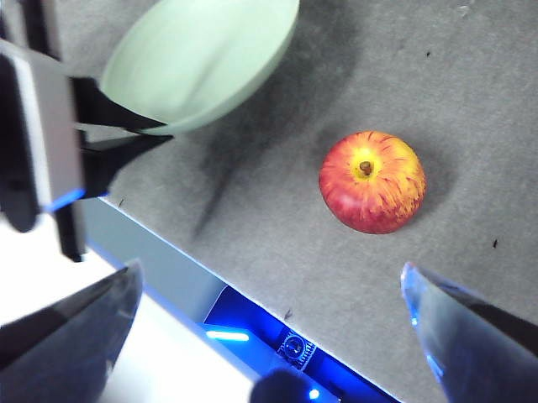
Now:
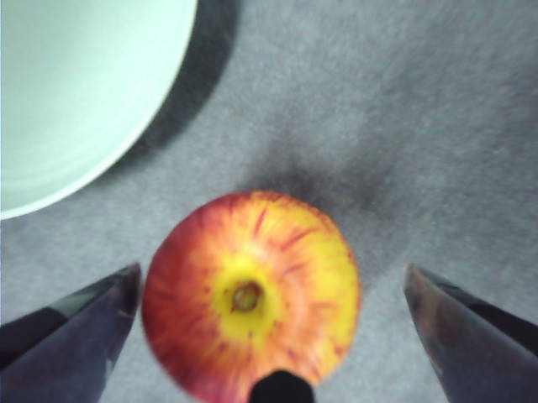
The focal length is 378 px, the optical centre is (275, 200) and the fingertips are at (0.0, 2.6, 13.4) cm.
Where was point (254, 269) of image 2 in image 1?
[368, 154]
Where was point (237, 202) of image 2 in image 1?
[360, 132]
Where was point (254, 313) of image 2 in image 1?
[369, 174]
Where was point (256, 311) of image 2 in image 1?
[370, 173]
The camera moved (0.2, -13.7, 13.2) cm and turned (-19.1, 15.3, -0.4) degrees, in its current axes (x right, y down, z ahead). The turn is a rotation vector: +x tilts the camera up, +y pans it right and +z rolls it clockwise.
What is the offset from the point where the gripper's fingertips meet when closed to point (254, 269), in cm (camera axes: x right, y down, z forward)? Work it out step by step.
Match in image 1: (368, 154)
Lens distortion: small
Without the rotation = (368, 154) rotated by (19.1, -15.3, 0.4) degrees = (269, 19)
Parallax in y = 19 - 269 = -250 px
Pixels from centre = 19 - 200 = -181 px
Depth = (focal length × move down - pixels from centre × move ahead) / parallax = (378 × (-13.7) - (-181) × 13.2) / (-250) = (-5178.6 - (-2389.2)) / (-250) = -2789.4 / (-250) = 11.2 cm
Right of the camera = (x - centre x) × depth / focal length = (254 - 275) × 11.2 / 378 = -0.6 cm
Down from the camera = (y - centre y) × depth / focal length = (269 - 200) × 11.2 / 378 = 2.0 cm
Offset = (right, down, depth) - fingertips = (-0.6, 2.0, 11.2) - (0.0, 2.6, 13.4) = (-0.6, -0.6, -2.2) cm
Between the fingers? maybe
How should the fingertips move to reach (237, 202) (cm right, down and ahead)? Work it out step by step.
Match in image 1: (360, 132)
Lens distortion: small
Without the rotation = (360, 132) rotated by (19.1, -15.3, 0.4) degrees = (262, -9)
Parallax in y = -9 - 202 = -211 px
Pixels from centre = -9 - 200 = -209 px
Depth = (focal length × move down - pixels from centre × move ahead) / parallax = (378 × (-13.7) - (-209) × 13.2) / (-211) = (-5178.6 - (-2758.8)) / (-211) = -2419.8 / (-211) = 11.5 cm
Right of the camera = (x - centre x) × depth / focal length = (237 - 275) × 11.5 / 378 = -1.2 cm
Down from the camera = (y - centre y) × depth / focal length = (202 - 200) × 11.5 / 378 = 0.1 cm
Offset = (right, down, depth) - fingertips = (-1.2, 0.1, 11.5) - (0.0, 2.6, 13.4) = (-1.2, -2.5, -1.9) cm
Between the fingers? no
